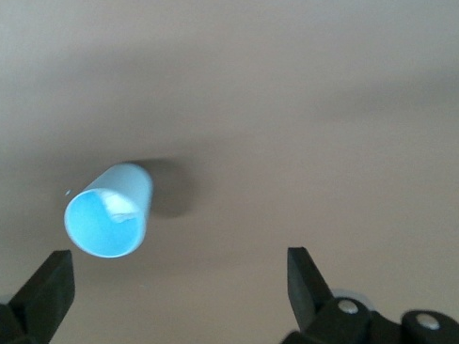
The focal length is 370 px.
**Question:** How much is the width of the blue cup, in inches?
**Answer:** 3.9 inches.

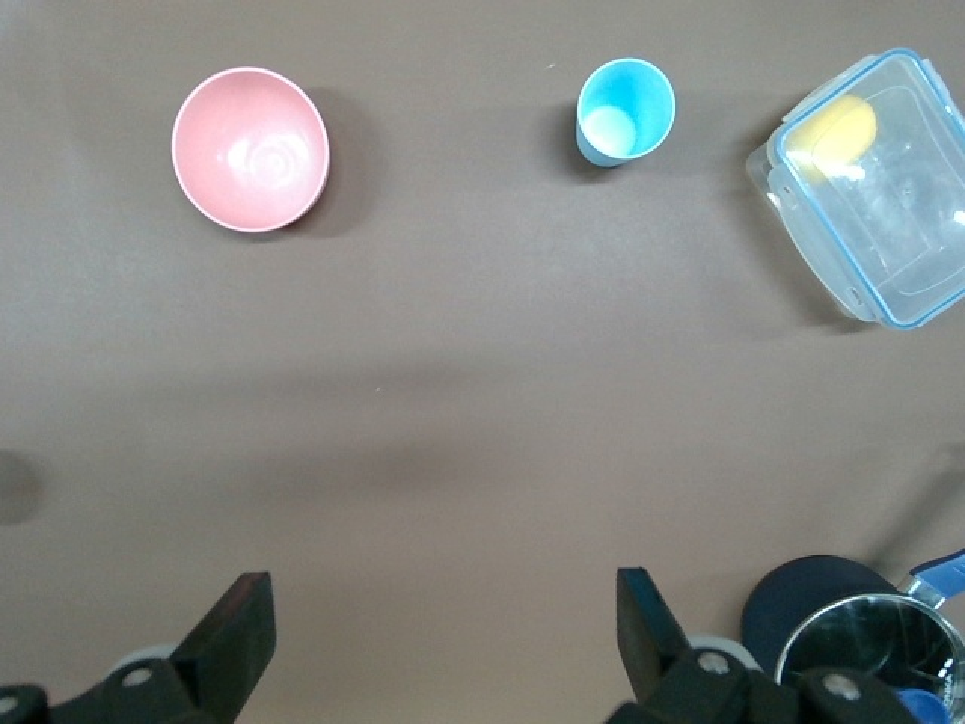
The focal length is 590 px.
**Question:** How much is the width of the pink bowl, in inches?
**Answer:** 5.1 inches.

